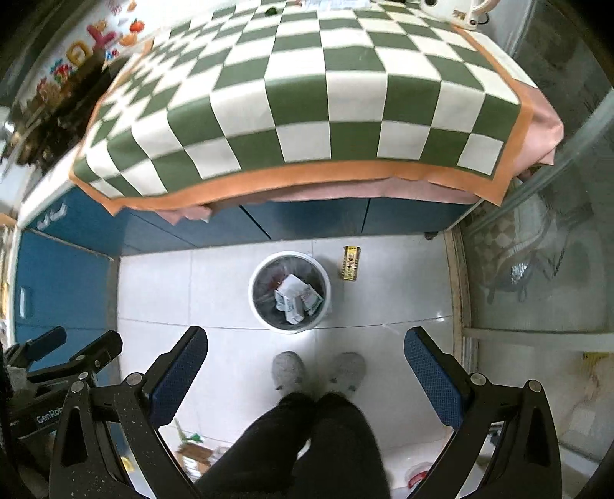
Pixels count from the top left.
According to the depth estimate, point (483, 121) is 0.228 m from the camera.
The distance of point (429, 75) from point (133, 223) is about 0.857 m.
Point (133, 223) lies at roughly 0.634 m from the camera.
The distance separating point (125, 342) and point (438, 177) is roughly 1.550 m.
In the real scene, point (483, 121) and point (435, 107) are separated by 0.087 m, point to point.
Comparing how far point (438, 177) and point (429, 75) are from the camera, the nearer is point (429, 75).
